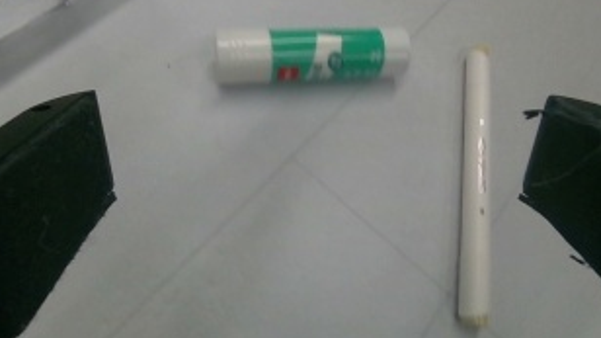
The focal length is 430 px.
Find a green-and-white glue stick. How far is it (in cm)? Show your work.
Location: (264, 55)
Edges: (217, 57), (408, 54)
Apparent span = sqrt((408 - 217)^2 + (57 - 54)^2) = 191 px
Physical span ≈ 9.4 cm
Distance = focal length * physical span / apparent span = 430 * 9.4 / 191 = 21.2 cm
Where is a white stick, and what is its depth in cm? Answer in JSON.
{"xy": [473, 258], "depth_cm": 18.2}
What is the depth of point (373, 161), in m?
0.206
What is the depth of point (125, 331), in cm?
16.0
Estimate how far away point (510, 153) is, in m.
0.219
